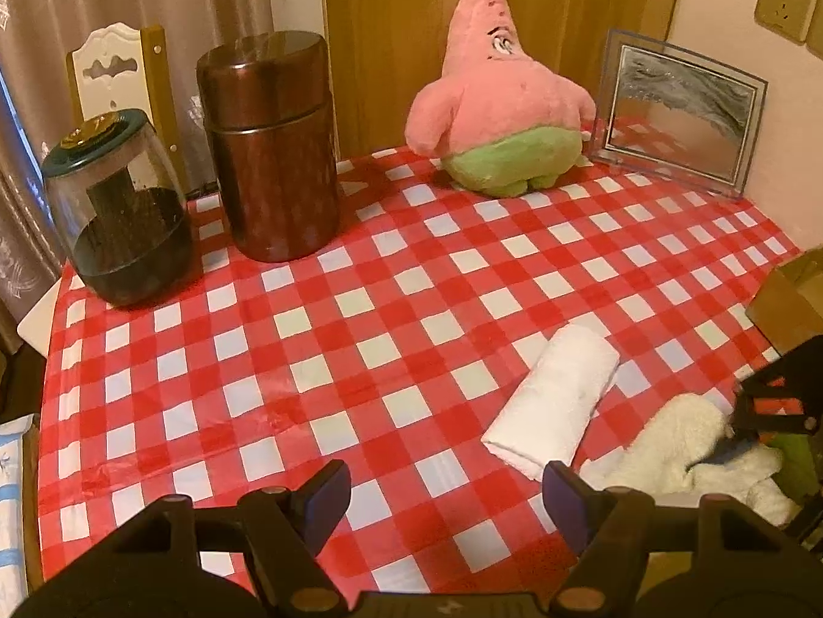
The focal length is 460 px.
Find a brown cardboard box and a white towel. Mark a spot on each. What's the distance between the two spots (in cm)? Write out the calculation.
Brown cardboard box: at (797, 303), depth ≈ 31.7 cm
White towel: at (543, 422), depth ≈ 29.4 cm
Offset in the image plane ≈ 26.5 cm
Depth offset = 31.7 − 29.4 = 2.3 cm
Straight-line distance = √(offset in the image plane² + depth offset²) = √(26.5² + 2.3²) = 26.6 cm
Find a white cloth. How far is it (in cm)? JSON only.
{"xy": [662, 458], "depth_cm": 26.5}
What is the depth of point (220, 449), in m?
0.29
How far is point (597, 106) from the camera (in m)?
0.47
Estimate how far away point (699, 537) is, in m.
0.07
